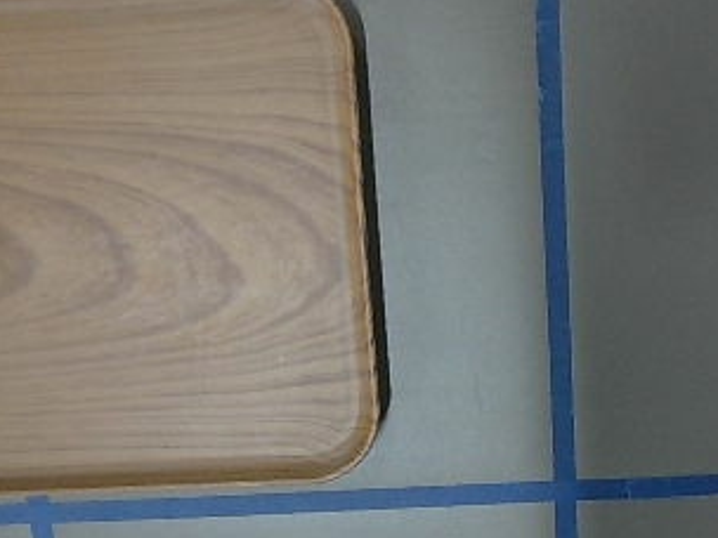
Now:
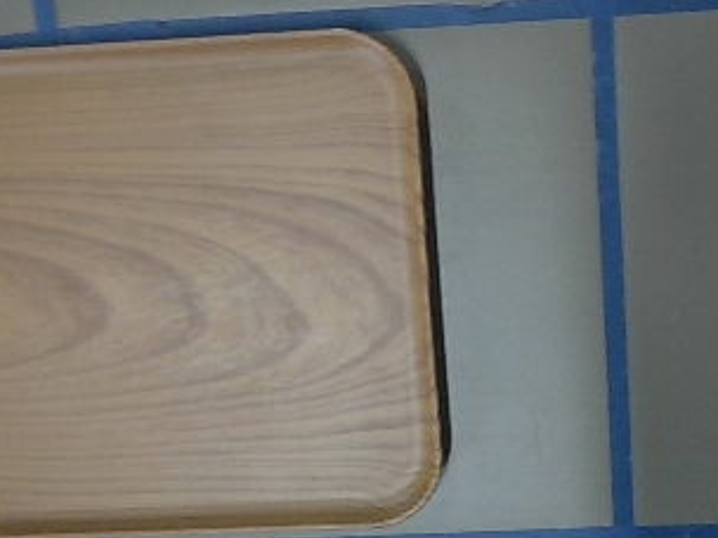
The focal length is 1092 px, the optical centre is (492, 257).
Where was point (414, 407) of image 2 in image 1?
[352, 361]
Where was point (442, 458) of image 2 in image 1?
[380, 413]
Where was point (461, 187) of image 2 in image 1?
[400, 135]
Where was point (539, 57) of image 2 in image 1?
[480, 1]
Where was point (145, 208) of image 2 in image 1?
[71, 156]
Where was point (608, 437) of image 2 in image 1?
[550, 391]
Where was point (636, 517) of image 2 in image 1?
[577, 472]
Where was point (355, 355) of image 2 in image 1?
[291, 308]
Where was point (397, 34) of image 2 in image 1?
out of view
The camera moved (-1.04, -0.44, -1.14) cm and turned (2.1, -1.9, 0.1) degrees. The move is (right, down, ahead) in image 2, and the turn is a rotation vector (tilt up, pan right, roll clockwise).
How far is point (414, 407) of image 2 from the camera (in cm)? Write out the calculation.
Match in image 1: (352, 361)
Lens distortion: small
Corrected for the turn = (352, 361) rotated by (-2.1, 1.9, -0.1) degrees = (388, 401)
Parallax in x = 388 - 414 = -26 px
Pixels from centre = 388 - 492 = -104 px
Depth = (focal length × move right - pixels from centre × move ahead) / parallax = (1092 × (-1.04) - (-104) × (-1.14)) / (-26) = (-1135.68 - 118.56) / (-26) = -1254.24 / (-26) = 48.2 cm
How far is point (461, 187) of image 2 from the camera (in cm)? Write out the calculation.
Match in image 1: (400, 135)
Lens distortion: small
Corrected for the turn = (400, 135) rotated by (-2.1, 1.9, -0.1) degrees = (436, 176)
Parallax in x = 436 - 461 = -25 px
Pixels from centre = 436 - 492 = -56 px
Depth = (focal length × move right - pixels from centre × move ahead) / parallax = (1092 × (-1.04) - (-56) × (-1.14)) / (-25) = (-1135.68 - 63.84) / (-25) = -1199.52 / (-25) = 48.0 cm
